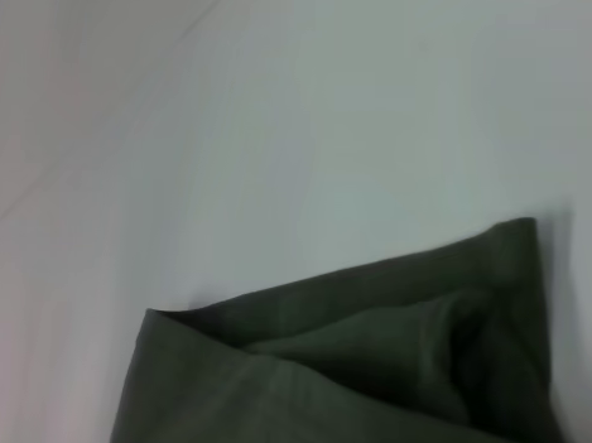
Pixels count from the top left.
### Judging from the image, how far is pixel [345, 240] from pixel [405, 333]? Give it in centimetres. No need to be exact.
Approx. 6 centimetres.

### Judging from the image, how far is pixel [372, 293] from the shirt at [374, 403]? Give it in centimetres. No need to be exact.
Approx. 4 centimetres.

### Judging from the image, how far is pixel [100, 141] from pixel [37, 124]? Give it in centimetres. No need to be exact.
Approx. 20 centimetres.

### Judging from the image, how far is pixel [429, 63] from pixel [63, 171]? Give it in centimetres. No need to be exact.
Approx. 43 centimetres.

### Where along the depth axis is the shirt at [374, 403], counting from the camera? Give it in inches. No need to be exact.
Approx. 10 inches.

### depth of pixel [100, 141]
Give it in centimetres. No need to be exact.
Approx. 61 centimetres.

